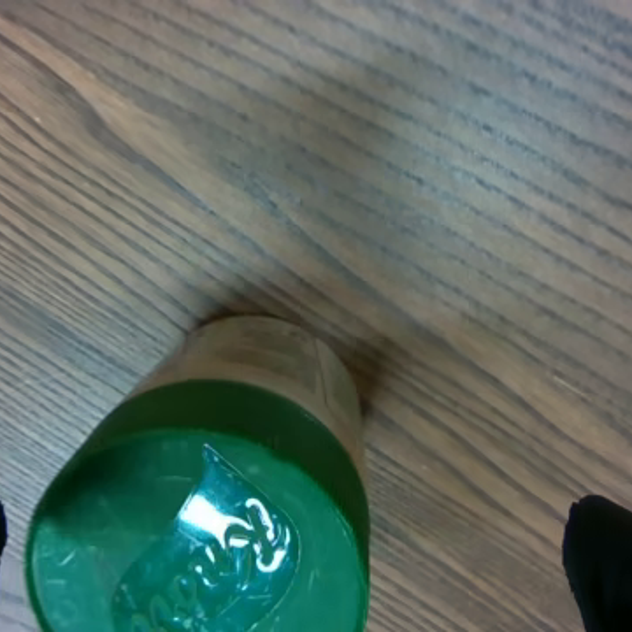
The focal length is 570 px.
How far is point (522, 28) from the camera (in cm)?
15.6
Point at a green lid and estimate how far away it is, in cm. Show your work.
Position in the image: (201, 527)
Endpoints: (39, 506), (364, 506)
Span in the image = 364 - 39 = 325 px
Real span ≈ 5.9 cm
Depth = focal length × real span / span in the image = 570 × 5.9 / 325 = 10.3 cm
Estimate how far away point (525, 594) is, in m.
0.195
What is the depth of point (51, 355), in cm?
18.9
